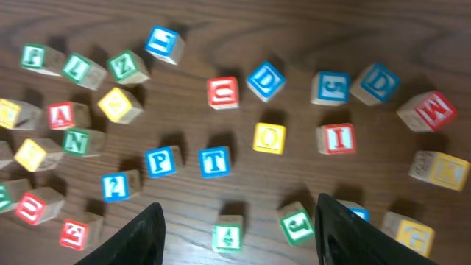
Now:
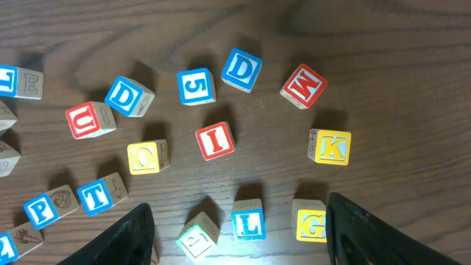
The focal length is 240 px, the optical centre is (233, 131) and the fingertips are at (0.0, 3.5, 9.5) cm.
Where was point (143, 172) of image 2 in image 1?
[266, 150]
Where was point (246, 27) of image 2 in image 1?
[379, 49]
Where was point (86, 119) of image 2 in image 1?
[225, 91]
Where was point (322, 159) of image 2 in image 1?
[437, 180]
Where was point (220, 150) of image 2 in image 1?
[342, 148]
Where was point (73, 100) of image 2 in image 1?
[205, 73]
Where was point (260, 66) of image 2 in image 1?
[398, 85]
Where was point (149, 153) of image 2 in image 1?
[276, 135]
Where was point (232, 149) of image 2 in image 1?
[354, 149]
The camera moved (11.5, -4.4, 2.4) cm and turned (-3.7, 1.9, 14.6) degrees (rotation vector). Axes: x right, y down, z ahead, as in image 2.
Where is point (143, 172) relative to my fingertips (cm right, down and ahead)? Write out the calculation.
In image 1: (266, 150)
Lens distortion: small
With the camera's turn undone = (266, 150) rotated by (3.7, -1.9, -14.6) degrees = (260, 127)
Parallax in x = 260 − 143 = 117 px
Pixels from centre = 260 − 233 = 27 px
Depth = (focal length × move right − pixels from centre × move ahead) / parallax = (240 × 11.5 − 27 × 2.4) / 117 = (2760 − 64.8) / 117 = 2695.2 / 117 = 23.0 cm
Right of the camera = (x − centre x) × depth / focal length = (143 − 233) × 23.0 / 240 = -8.6 cm
Down from the camera = (y − centre y) × depth / focal length = (172 − 131) × 23.0 / 240 = 3.9 cm
Offset = (right, down, depth) − fingertips = (-8.6, 3.9, 23.0) − (0.0, 3.5, 9.5) = (-8.6, 0.4, 13.5) cm
Would the fingertips close on that exact spot? no
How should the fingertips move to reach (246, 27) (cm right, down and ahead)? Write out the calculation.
In image 1: (379, 49)
Lens distortion: small
With the camera's turn undone = (379, 49) rotated by (3.7, -1.9, -14.6) degrees = (345, -1)
Parallax in x = 345 − 246 = 99 px
Pixels from centre = 345 − 233 = 112 px
Depth = (focal length × move right − pixels from centre × move ahead) / parallax = (240 × 11.5 − 112 × 2.4) / 99 = (2760 − 268.8) / 99 = 2491.2 / 99 = 25.2 cm
Right of the camera = (x − centre x) × depth / focal length = (246 − 233) × 25.2 / 240 = 1.4 cm
Down from the camera = (y − centre y) × depth / focal length = (27 − 131) × 25.2 / 240 = -10.9 cm
Offset = (right, down, depth) − fingertips = (1.4, -10.9, 25.2) − (0.0, 3.5, 9.5) = (1.4, -14.4, 15.7) cm
Would the fingertips close on that exact spot? no
